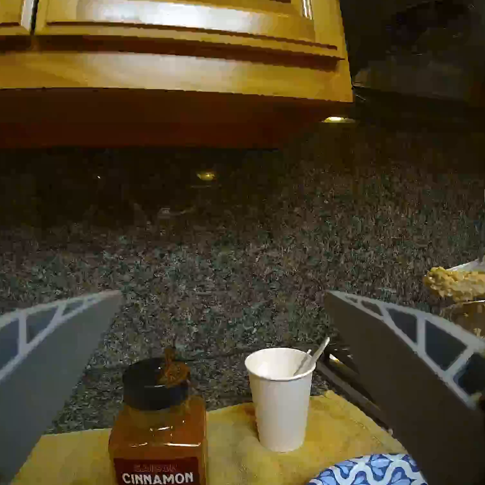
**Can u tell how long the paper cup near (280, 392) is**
127 millimetres

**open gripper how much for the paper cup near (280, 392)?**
67 millimetres

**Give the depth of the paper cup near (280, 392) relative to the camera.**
341 millimetres

